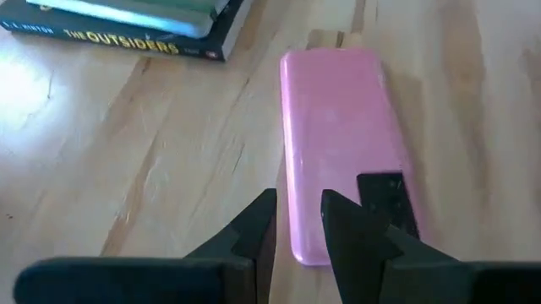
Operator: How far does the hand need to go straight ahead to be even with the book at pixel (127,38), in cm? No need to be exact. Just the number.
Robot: 14
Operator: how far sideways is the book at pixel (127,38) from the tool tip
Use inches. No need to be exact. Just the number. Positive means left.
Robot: +5
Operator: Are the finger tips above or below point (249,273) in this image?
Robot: above
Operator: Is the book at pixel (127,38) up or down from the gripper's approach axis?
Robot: up
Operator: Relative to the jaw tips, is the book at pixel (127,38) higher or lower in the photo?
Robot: higher
